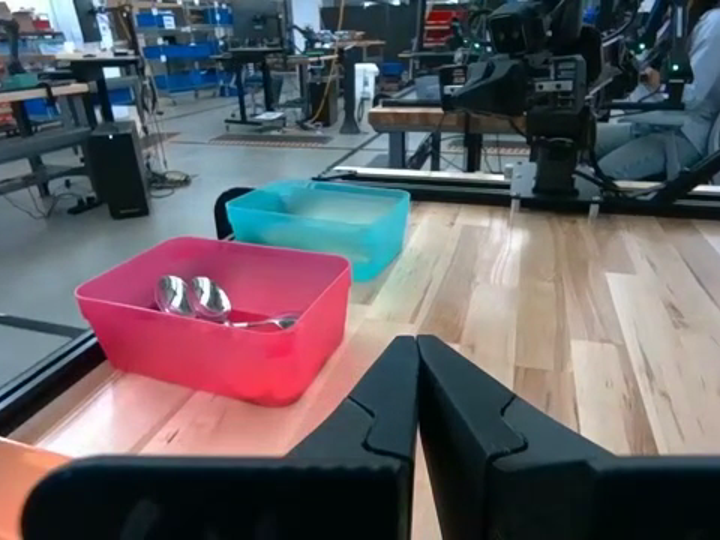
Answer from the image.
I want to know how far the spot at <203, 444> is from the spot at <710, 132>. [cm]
The distance separating the spot at <203, 444> and the spot at <710, 132> is roughly 205 cm.
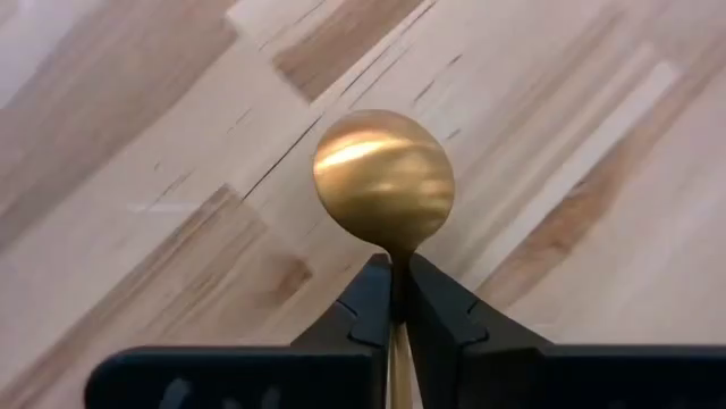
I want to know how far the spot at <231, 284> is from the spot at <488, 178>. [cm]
The distance separating the spot at <231, 284> and the spot at <488, 178> is roughly 10 cm.
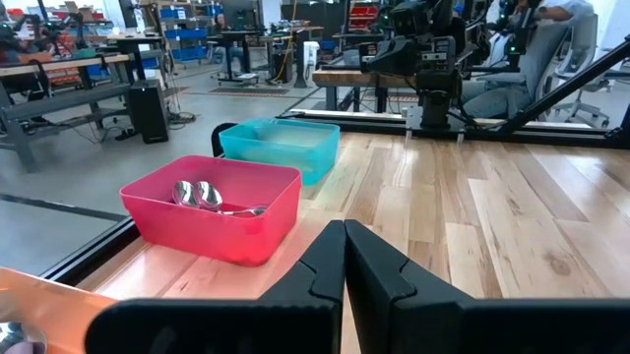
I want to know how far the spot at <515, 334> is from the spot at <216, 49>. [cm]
The distance separating the spot at <515, 334> and the spot at <216, 49> is roughly 646 cm.
